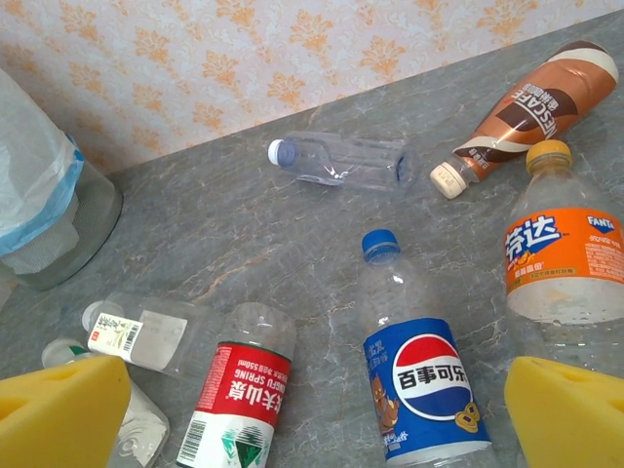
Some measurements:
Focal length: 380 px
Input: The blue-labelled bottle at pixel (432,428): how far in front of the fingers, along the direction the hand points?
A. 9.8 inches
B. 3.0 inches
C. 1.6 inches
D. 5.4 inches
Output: B
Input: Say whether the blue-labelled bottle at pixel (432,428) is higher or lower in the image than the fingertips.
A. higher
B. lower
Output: B
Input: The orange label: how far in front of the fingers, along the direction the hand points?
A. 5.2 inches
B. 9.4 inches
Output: A
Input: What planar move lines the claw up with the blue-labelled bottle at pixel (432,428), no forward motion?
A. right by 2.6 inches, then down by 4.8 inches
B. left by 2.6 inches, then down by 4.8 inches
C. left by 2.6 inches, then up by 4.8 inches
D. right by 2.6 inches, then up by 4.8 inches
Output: A
